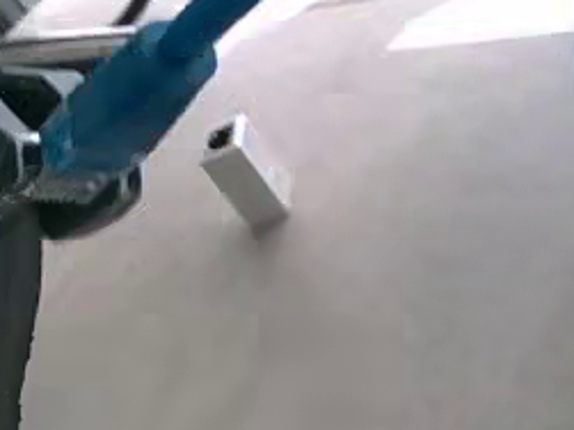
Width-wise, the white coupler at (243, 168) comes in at 2 centimeters.
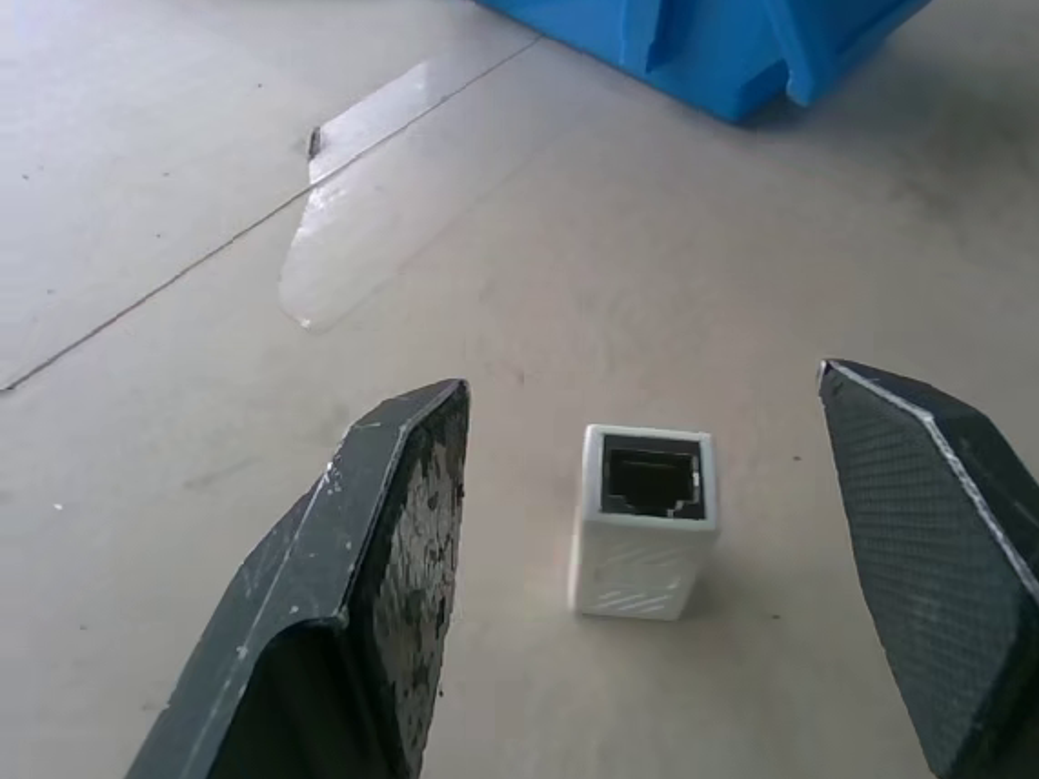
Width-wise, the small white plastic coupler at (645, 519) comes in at 2 centimeters.
